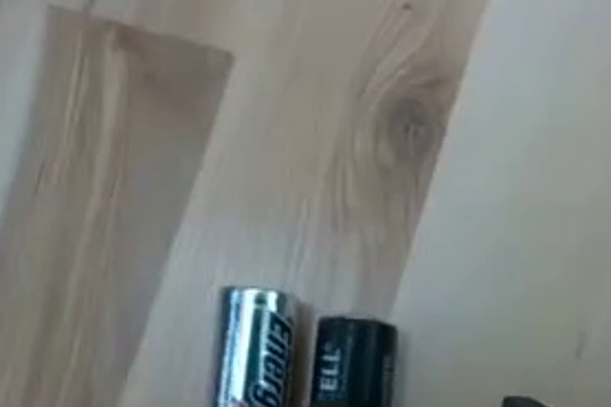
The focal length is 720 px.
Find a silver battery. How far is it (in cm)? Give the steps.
Location: (251, 383)
Opposite edges: (217, 389), (291, 397)
Apparent span = sqrt((291 - 217)**2 + (397 - 389)**2) = 74 px
True span ~ 1.3 cm
Depth = focal length * true span / apparent span = 720 * 1.3 / 74 = 12.6 cm
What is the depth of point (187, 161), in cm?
13.3
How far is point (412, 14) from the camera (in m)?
0.13
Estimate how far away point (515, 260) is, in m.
0.13
